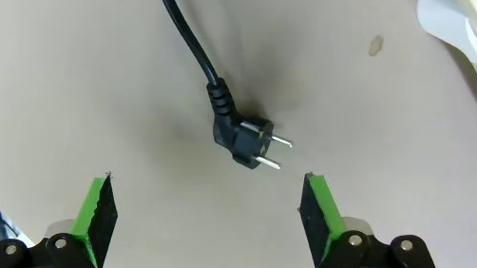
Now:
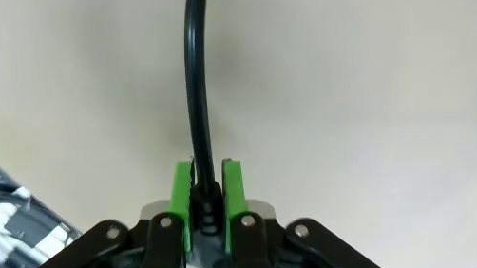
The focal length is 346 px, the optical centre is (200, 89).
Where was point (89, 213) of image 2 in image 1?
out of view
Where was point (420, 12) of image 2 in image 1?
[436, 187]
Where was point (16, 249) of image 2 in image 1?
out of view
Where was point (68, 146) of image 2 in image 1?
out of view
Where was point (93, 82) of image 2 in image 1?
[171, 241]
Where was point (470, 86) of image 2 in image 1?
[474, 230]
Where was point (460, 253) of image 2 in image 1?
out of view
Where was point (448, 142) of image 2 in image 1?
out of view
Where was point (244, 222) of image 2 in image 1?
on the gripper
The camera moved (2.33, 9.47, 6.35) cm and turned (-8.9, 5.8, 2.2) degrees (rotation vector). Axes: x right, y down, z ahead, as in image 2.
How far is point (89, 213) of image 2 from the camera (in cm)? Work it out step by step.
In image 1: out of view, so can't triangulate
Estimated depth ≈ 27.5 cm
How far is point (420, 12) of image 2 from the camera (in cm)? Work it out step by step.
In image 1: (436, 187)
Lens distortion: too large to triangulate
Estimated depth ≈ 21.5 cm
